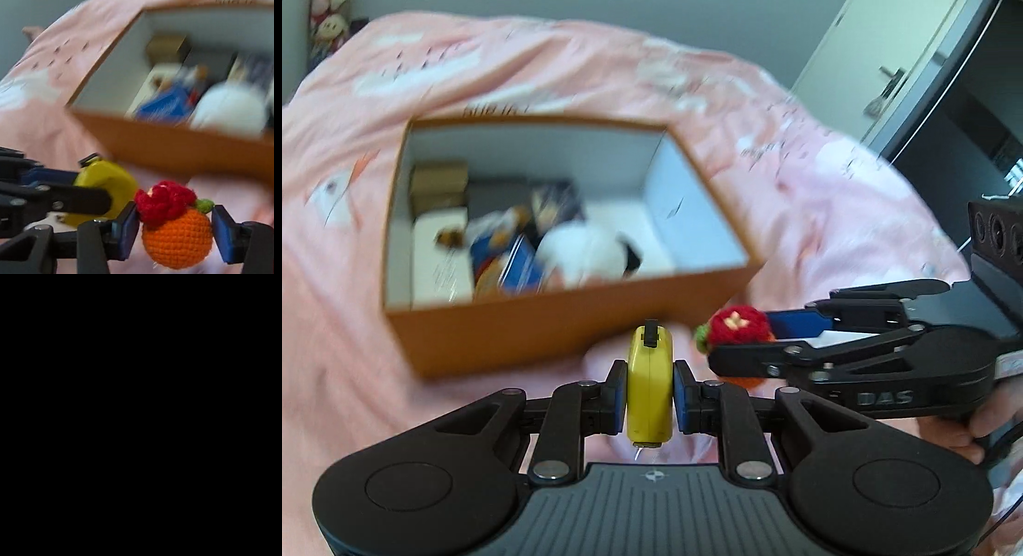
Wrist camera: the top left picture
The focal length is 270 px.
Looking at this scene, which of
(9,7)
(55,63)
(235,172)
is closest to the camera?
(235,172)

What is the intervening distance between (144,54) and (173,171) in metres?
0.201

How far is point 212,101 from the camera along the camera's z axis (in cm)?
28.3

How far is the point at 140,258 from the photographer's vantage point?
0.260 metres

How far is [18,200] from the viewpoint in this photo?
11.2 cm

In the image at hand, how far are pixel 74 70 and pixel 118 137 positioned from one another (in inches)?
10.88

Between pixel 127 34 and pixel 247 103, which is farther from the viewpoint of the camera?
pixel 127 34

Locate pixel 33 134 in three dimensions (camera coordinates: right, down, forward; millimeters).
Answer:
(-149, -5, 371)

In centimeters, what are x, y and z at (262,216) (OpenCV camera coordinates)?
(10.3, 6.7, 20.2)

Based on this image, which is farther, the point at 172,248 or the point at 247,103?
the point at 247,103

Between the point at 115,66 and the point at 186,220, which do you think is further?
the point at 115,66

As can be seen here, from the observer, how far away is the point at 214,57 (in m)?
0.377

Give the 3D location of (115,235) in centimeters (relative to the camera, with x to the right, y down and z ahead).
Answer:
(-0.9, 3.7, 9.8)

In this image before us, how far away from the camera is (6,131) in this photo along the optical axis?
356 millimetres

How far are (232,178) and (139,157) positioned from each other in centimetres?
12.1

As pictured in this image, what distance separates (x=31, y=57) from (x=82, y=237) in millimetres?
563

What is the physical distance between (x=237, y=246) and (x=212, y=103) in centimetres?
21.2

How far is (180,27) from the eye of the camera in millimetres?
394

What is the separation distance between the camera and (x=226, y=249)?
0.095 metres

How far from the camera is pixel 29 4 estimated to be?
1.324m

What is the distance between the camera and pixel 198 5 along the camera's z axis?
13.59 inches

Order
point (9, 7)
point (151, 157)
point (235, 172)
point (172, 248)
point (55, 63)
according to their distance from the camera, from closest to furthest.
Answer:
1. point (172, 248)
2. point (235, 172)
3. point (151, 157)
4. point (55, 63)
5. point (9, 7)

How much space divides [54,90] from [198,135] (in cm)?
32.0
